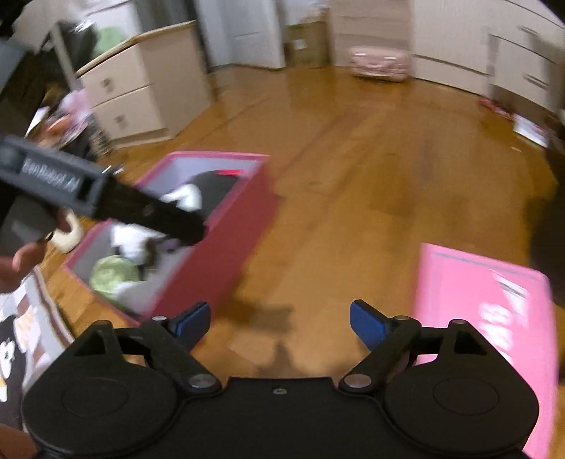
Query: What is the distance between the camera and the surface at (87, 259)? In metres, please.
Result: about 0.298 metres
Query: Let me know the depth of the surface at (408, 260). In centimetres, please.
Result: about 34.2 centimetres
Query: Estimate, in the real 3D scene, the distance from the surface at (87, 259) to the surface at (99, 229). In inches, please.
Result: about 1.9 inches
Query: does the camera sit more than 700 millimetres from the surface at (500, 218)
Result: no
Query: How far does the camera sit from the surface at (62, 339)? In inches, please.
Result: about 12.2 inches
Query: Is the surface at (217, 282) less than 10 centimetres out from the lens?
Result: no
